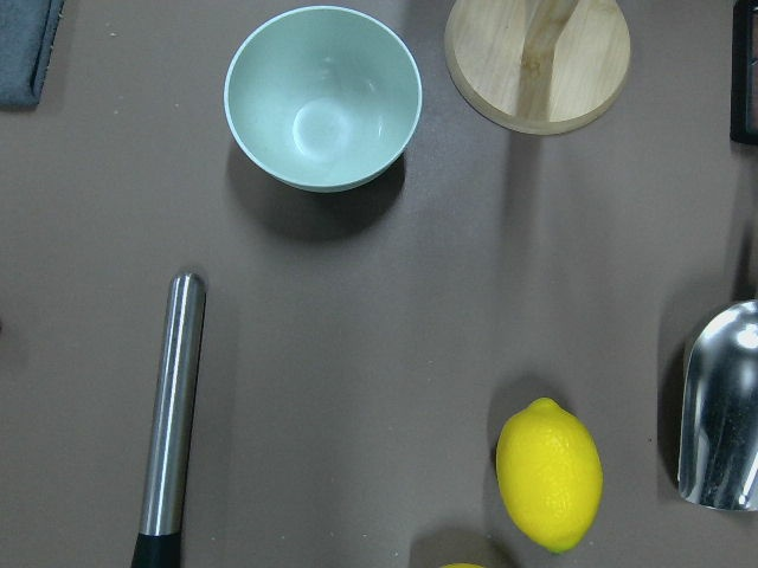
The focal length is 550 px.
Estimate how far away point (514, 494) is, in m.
0.336
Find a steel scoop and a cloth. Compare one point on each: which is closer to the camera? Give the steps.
Steel scoop: at (719, 407), depth: about 37.7 cm
Cloth: at (27, 20), depth: about 42.4 cm
Depths: 37.7 < 42.4
Closer: steel scoop
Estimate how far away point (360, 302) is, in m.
0.403
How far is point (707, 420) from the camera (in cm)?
37.8
